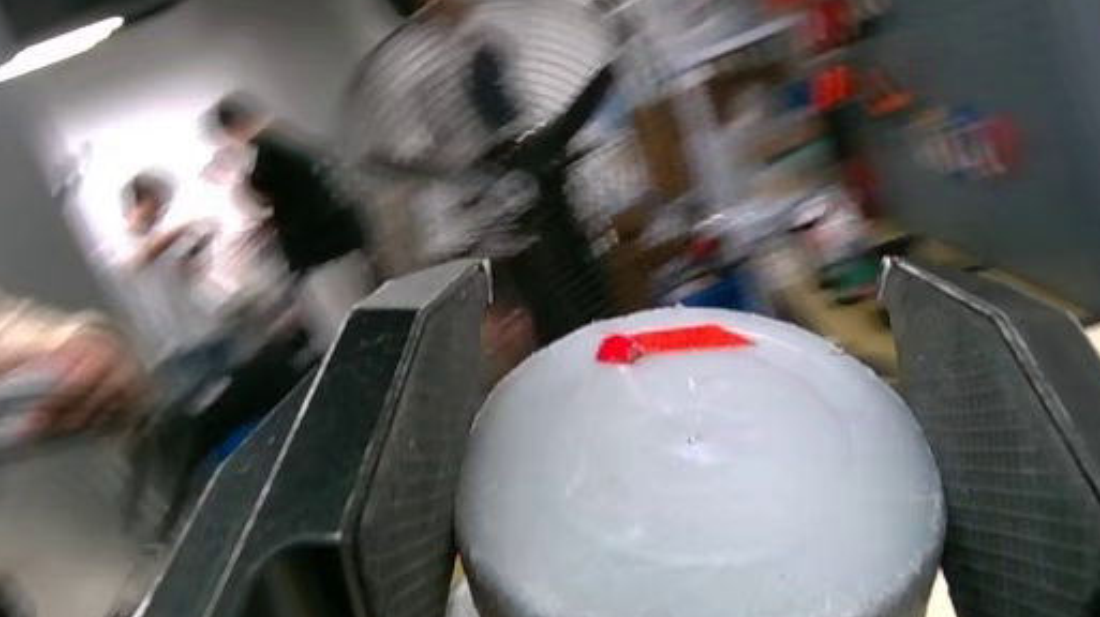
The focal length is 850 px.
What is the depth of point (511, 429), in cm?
8.7
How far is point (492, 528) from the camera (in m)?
0.078
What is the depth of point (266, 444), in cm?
6.5
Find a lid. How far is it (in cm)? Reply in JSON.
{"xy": [700, 545], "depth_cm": 7.3}
